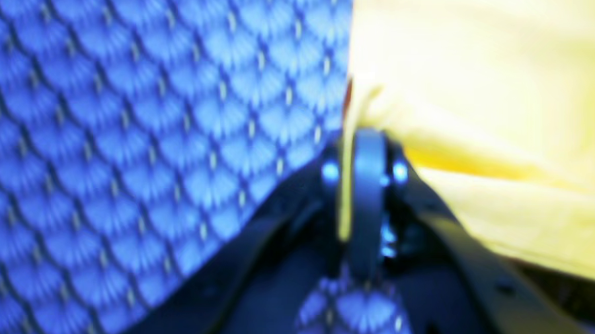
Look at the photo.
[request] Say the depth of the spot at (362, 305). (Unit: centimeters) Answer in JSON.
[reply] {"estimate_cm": 19.4}
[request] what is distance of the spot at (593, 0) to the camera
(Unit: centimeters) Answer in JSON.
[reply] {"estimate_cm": 18.2}
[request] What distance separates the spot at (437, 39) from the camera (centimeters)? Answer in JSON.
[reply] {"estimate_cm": 20.1}
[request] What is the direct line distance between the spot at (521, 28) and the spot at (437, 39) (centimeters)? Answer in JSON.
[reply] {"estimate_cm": 4.8}
